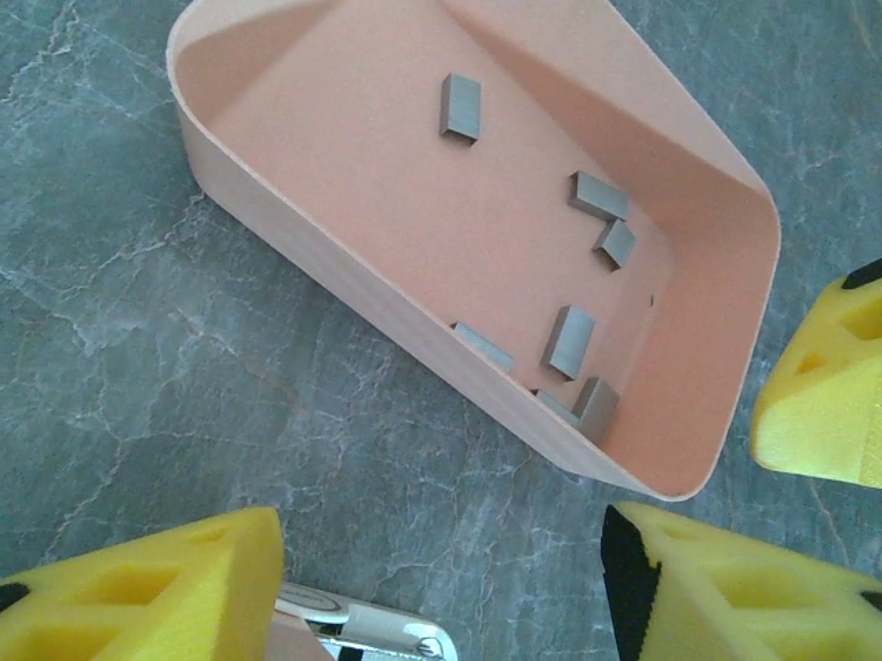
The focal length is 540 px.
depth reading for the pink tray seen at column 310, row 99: 17 cm
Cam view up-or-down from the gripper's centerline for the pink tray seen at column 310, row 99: Up
